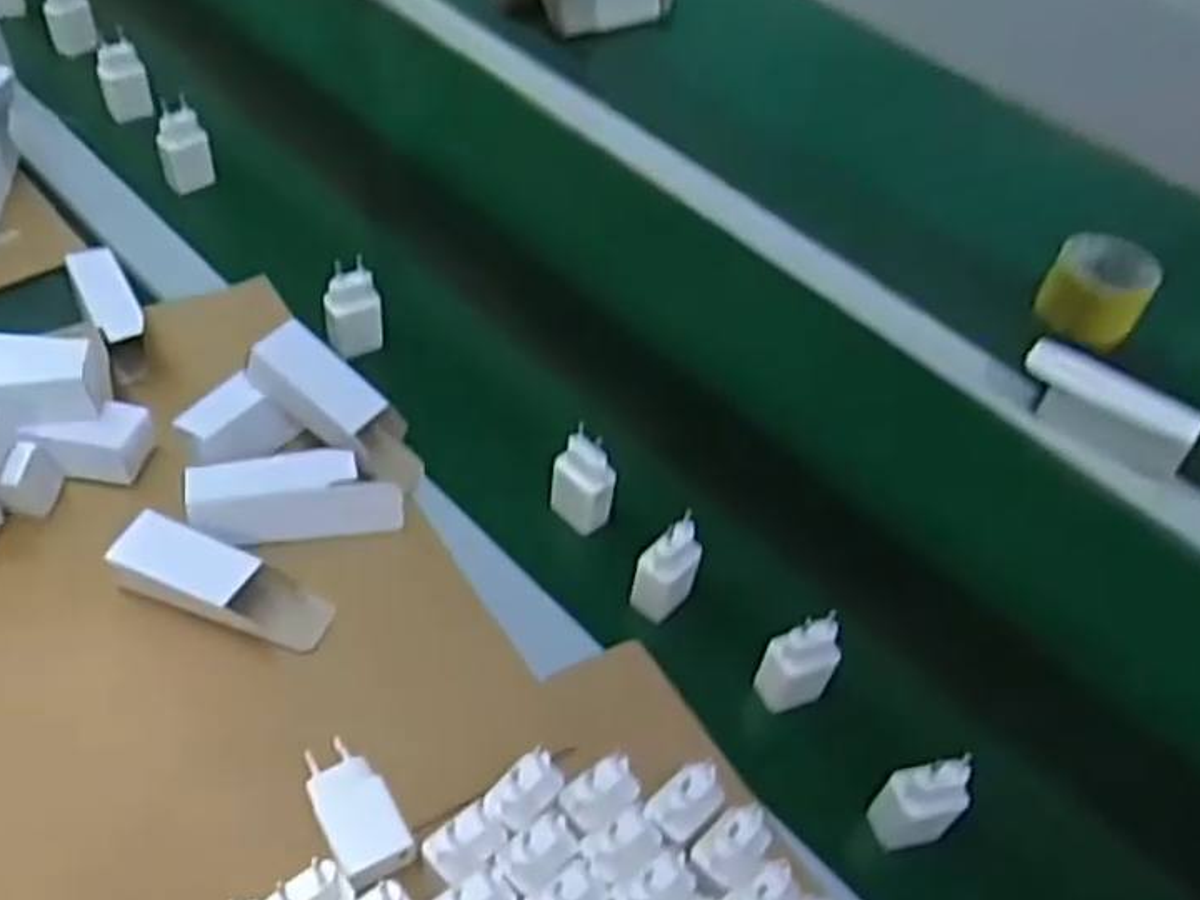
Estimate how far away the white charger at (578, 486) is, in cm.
70.9
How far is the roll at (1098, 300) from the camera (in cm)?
90.4
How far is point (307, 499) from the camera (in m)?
0.651
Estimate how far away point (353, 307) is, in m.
0.790
